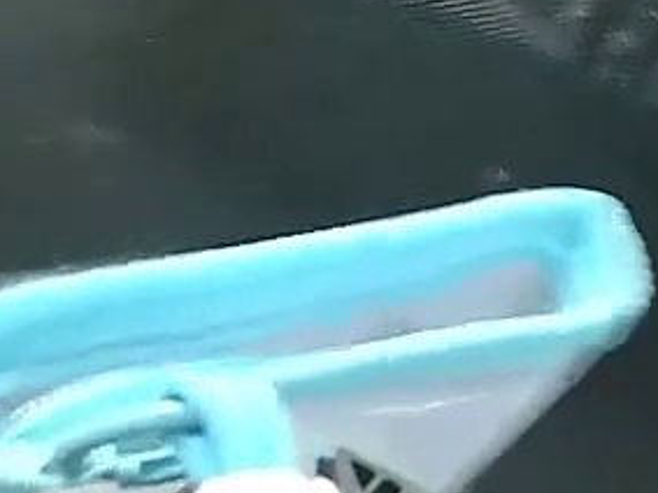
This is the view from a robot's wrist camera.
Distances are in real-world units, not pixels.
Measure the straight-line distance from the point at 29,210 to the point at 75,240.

2.4 centimeters

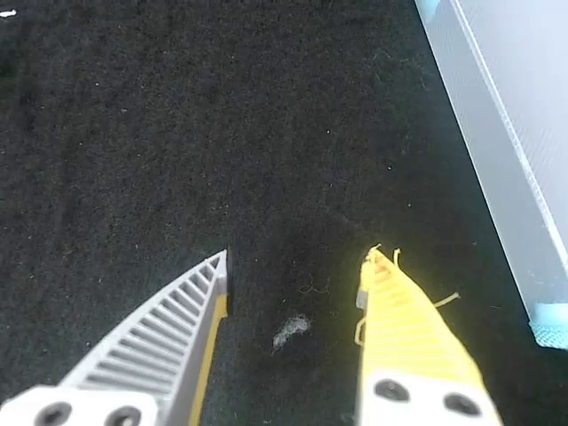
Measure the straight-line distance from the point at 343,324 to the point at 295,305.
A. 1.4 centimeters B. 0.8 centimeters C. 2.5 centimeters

C. 2.5 centimeters

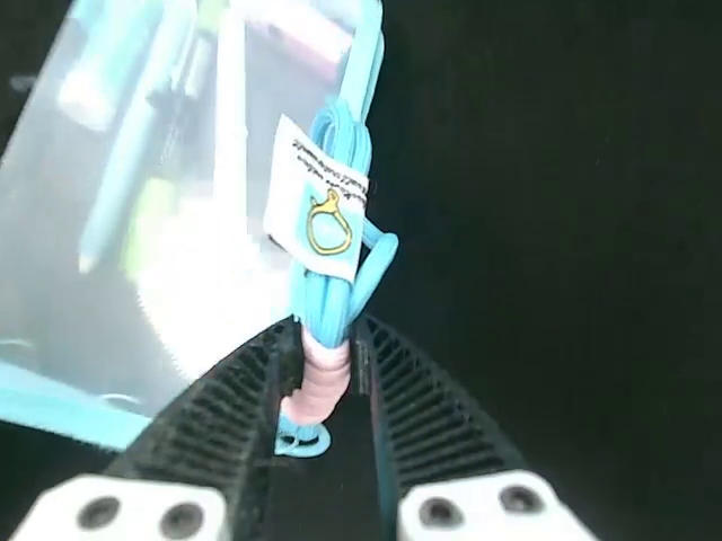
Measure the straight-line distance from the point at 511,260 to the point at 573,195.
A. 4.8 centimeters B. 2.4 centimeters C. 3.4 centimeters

A. 4.8 centimeters

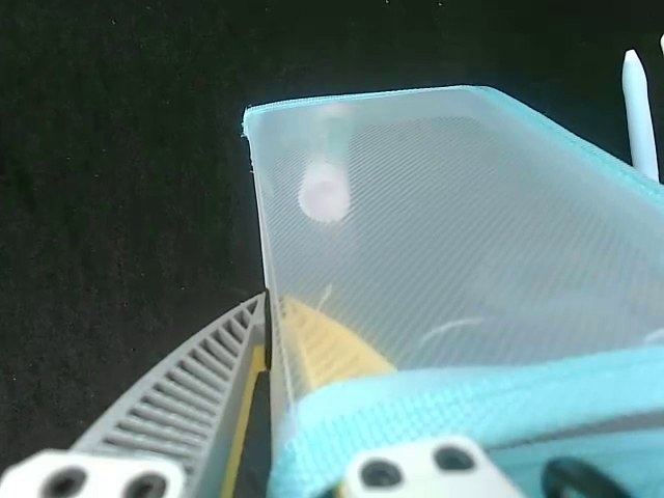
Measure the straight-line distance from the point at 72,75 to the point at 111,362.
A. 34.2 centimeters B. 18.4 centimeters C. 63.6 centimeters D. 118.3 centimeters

B. 18.4 centimeters

